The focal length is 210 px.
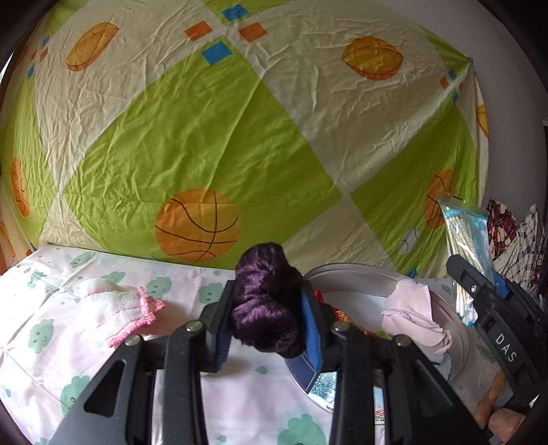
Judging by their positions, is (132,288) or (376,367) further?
(132,288)

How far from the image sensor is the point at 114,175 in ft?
0.89

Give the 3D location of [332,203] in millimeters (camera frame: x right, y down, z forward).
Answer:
(115, -54, 358)

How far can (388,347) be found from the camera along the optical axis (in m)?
0.07

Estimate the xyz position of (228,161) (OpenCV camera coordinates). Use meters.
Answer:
(-0.058, -0.107, 0.294)

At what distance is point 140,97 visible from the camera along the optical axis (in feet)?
0.76

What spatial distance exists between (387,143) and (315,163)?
156mm

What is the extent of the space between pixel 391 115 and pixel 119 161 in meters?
0.49

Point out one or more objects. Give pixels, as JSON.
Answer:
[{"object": "swab bag", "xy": [466, 240]}, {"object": "cloud-print sheet", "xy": [51, 308]}]

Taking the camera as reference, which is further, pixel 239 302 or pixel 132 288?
pixel 132 288

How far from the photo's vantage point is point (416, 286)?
27.3 cm

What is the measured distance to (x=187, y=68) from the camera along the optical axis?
23.0 cm

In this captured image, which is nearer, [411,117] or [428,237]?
[411,117]

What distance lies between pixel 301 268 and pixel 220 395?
0.981 feet

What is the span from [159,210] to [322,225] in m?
0.29

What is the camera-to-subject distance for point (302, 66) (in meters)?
0.25

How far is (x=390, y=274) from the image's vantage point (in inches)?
13.13

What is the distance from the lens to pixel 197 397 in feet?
0.15
